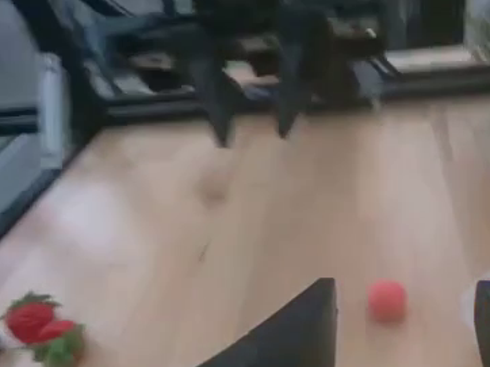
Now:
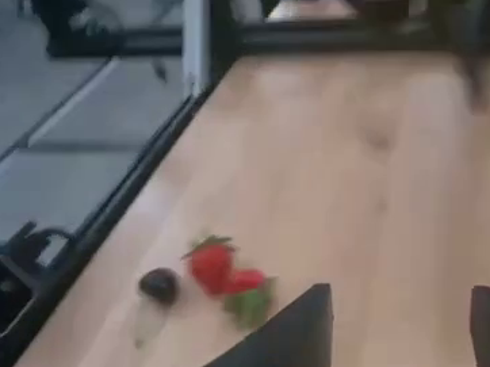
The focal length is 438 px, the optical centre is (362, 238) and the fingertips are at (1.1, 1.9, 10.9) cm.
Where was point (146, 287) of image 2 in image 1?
out of view
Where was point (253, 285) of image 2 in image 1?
[58, 334]
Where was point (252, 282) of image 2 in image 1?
[57, 331]
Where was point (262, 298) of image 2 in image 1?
[64, 345]
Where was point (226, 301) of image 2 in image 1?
[36, 352]
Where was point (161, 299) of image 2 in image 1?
out of view
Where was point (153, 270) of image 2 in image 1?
out of view
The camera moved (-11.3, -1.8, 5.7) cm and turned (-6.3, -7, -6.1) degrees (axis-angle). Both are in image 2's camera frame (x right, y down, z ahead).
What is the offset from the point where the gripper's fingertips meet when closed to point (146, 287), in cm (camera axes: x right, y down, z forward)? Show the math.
Same point in image 1: out of view, so can't triangulate
Depth ≈ 30.7 cm
Right of the camera ≈ -15.3 cm
Down from the camera ≈ 3.5 cm
Offset = (right, down, depth) − fingertips = (-15.3, 3.5, 30.7) − (1.1, 1.9, 10.9) = (-16.4, 1.6, 19.8) cm
Would closing now pinch that exact spot? no
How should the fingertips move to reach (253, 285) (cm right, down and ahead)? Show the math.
Same point in image 1: (58, 334)
Lens distortion: small
Without the rotation = (58, 334) rotated by (6.3, 7, 6.1) degrees = (130, 252)
Shift in x = 130 − 253 = -123 px
Pixels from centre = 130 − 362 = -232 px
Depth = (focal length × move right − pixels from centre × move ahead) ÷ shift = (438 × (-11.3) − (-232) × 5.7) ÷ (-123) = (-4949.4 − (-1322.4)) ÷ (-123) = -3627 ÷ (-123) = 29.5 cm
Right of the camera = (x − centre x) × depth ÷ focal length = (253 − 362) × 29.5 ÷ 438 = -7.3 cm
Down from the camera = (y − centre y) × depth ÷ focal length = (285 − 238) × 29.5 ÷ 438 = 3.2 cm
Offset = (right, down, depth) − fingertips = (-7.3, 3.2, 29.5) − (1.1, 1.9, 10.9) = (-8.4, 1.3, 18.6) cm
Would closing now pinch that exact spot? no
